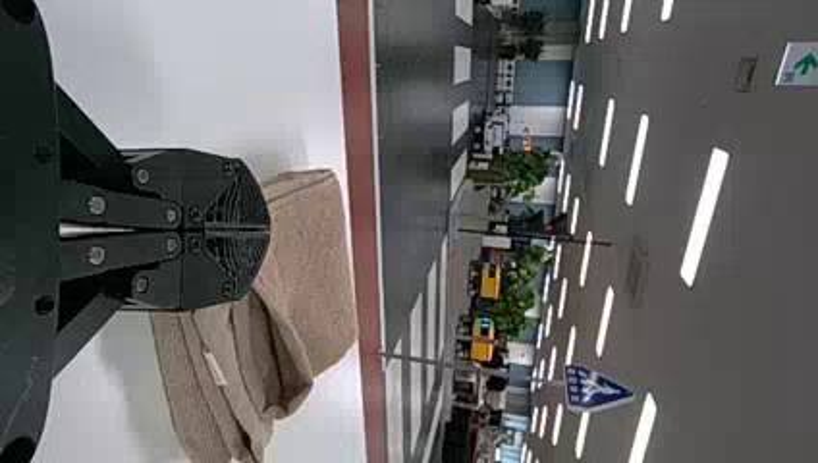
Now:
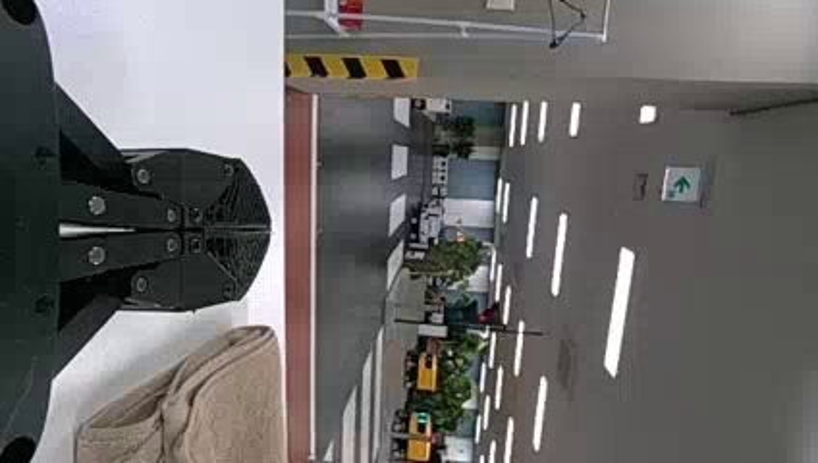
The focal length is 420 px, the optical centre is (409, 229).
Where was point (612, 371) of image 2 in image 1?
[688, 279]
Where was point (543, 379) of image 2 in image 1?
[609, 289]
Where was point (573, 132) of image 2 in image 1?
[666, 16]
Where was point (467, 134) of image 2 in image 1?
[537, 31]
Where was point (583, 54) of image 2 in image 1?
out of view
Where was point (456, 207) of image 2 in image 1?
[522, 115]
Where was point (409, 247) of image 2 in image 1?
[473, 158]
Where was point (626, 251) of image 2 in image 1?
[718, 152]
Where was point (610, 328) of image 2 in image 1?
[690, 237]
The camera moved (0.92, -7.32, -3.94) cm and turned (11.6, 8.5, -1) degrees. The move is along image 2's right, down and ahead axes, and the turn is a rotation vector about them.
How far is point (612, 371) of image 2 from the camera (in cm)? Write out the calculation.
Same point in image 1: (688, 279)
Lens distortion: small
Corrected for the turn = (688, 279) rotated by (-11.6, -8.5, 1) degrees = (614, 365)
Parallax in y = 365 - 371 = -6 px, too small to triangulate
Depth by eye: about 407.9 cm
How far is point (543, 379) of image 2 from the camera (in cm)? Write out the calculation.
Same point in image 1: (609, 289)
Lens distortion: small
Corrected for the turn = (609, 289) rotated by (-11.6, -8.5, 1) degrees = (543, 376)
Parallax in y = 376 - 379 = -3 px, too small to triangulate
Depth by eye: about 695.5 cm
